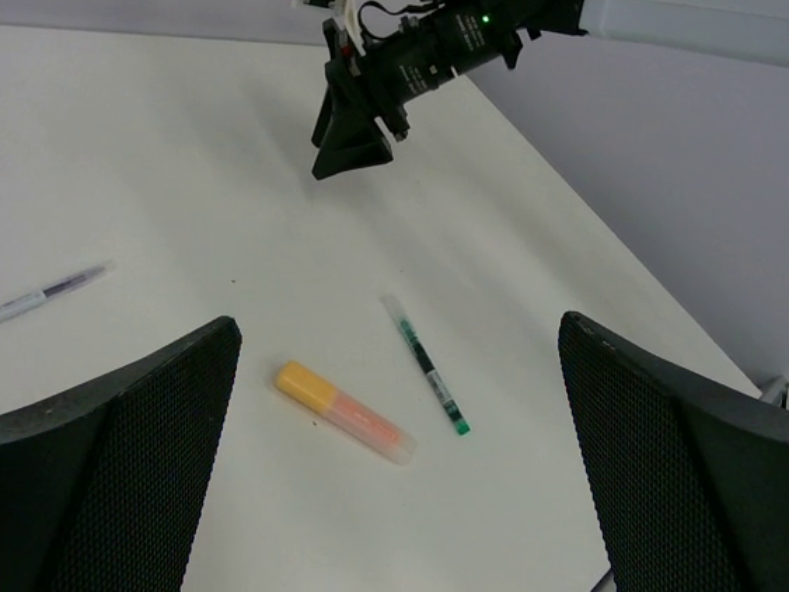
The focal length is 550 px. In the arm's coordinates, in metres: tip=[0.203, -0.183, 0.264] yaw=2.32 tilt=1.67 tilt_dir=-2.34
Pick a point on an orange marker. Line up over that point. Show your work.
Orange marker: pixel (306, 387)
Going straight down, the gripper lands at: (214, 585)
Offset right in the picture: about 0.033 m
Offset up in the picture: about 0.131 m
Picture right, in the arm's axes = (cos(yaw), sin(yaw)) = (cos(2.32), sin(2.32)) = (-0.681, 0.732)
Picture up, in the arm's axes = (-sin(yaw), cos(yaw)) = (-0.732, -0.681)
Move = offset right * picture right + offset up * picture up = 0.033 * (-0.681, 0.732) + 0.131 * (-0.732, -0.681) = (-0.118, -0.065) m
Target = tip + move = (0.203, -0.183) + (-0.118, -0.065) = (0.085, -0.248) m
Length of the move = sqrt((-0.118)^2 + (-0.065)^2) = 0.135 m
Lined up to begin with (within 0.02 m)? 0.135 >= 0.02, so no
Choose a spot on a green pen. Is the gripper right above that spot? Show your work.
Green pen: pixel (390, 300)
Going straight down, the gripper lands at: (214, 585)
Offset right in the picture: about 0.103 m
Offset up in the picture: about 0.250 m
Picture right, in the arm's axes = (cos(yaw), sin(yaw)) = (cos(2.32), sin(2.32)) = (-0.681, 0.732)
Picture up, in the arm's axes = (-sin(yaw), cos(yaw)) = (-0.732, -0.681)
Move = offset right * picture right + offset up * picture up = 0.103 * (-0.681, 0.732) + 0.250 * (-0.732, -0.681) = (-0.253, -0.095) m
Target = tip + move = (0.203, -0.183) + (-0.253, -0.095) = (-0.050, -0.278) m
Length of the move = sqrt((-0.253)^2 + (-0.095)^2) = 0.270 m
Lined up (within 0.02 m)? 0.270 >= 0.02, so no
